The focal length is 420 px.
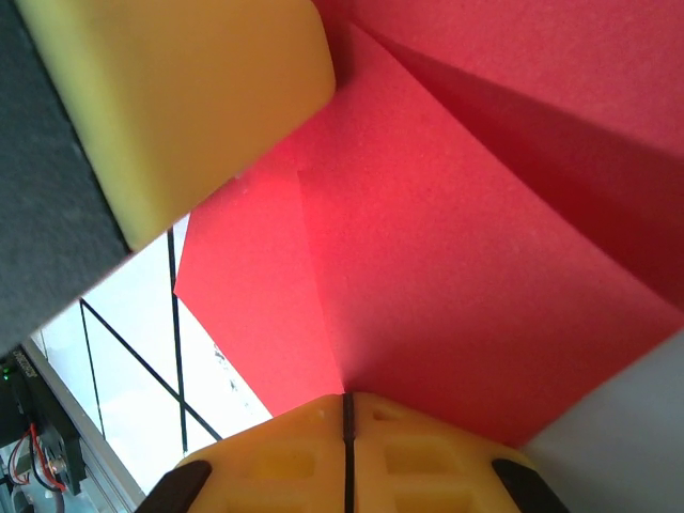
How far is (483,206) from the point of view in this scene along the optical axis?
0.206 ft

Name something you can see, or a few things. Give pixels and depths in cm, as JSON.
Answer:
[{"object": "paper", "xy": [460, 267], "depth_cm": 6.8}]

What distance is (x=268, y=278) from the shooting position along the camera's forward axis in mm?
103

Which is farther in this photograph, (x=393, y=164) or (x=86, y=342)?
(x=86, y=342)

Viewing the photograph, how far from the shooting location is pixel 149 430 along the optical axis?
0.197 meters

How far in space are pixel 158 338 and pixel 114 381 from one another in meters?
0.078

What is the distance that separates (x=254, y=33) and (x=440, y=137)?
0.030 metres

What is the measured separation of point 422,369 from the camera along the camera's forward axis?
0.257 ft

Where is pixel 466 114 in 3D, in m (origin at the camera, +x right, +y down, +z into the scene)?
(0.018, -0.021, 0.061)

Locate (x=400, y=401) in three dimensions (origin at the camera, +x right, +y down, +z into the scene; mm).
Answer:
(12, 28, 84)

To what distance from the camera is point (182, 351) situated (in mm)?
149

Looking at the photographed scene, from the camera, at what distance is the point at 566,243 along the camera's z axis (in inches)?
2.23

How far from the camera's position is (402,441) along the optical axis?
70 millimetres

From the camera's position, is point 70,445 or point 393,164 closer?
point 393,164

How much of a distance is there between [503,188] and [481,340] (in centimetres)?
2.5

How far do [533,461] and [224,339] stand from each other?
0.287 ft

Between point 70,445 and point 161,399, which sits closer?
point 161,399

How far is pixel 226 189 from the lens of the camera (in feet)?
0.343
